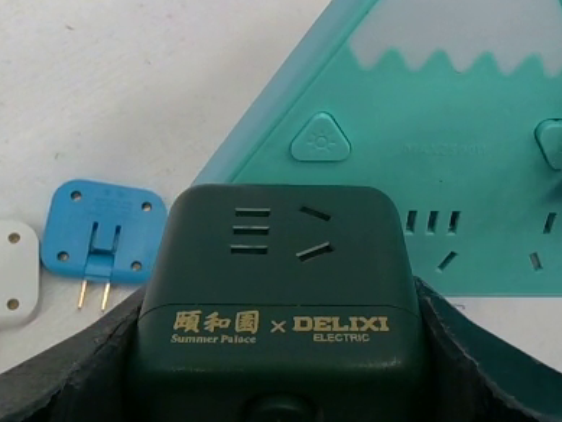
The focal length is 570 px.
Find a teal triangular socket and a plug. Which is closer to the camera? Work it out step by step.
Teal triangular socket: pixel (442, 87), depth: about 14.0 cm
Plug: pixel (275, 376), depth: about 9.6 cm
Comparison: 9.6 < 14.0
Closer to the camera: plug
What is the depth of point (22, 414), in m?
0.067
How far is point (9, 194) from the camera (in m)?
0.324
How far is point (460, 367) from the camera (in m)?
0.087
